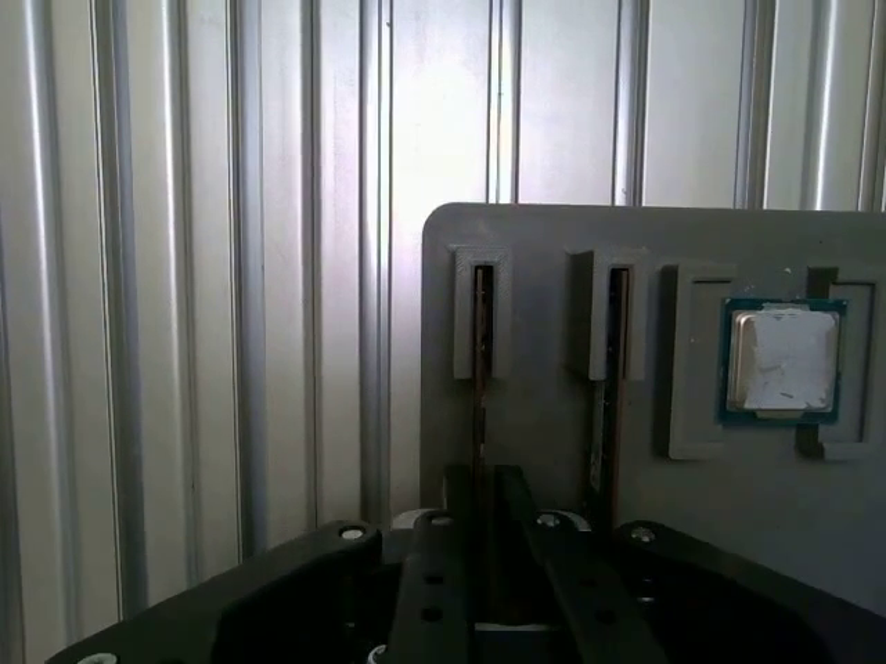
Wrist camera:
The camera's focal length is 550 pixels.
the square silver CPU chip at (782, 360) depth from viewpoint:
16cm
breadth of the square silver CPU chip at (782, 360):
3cm
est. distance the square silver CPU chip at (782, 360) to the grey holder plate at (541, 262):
7cm
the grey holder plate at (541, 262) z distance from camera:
16cm
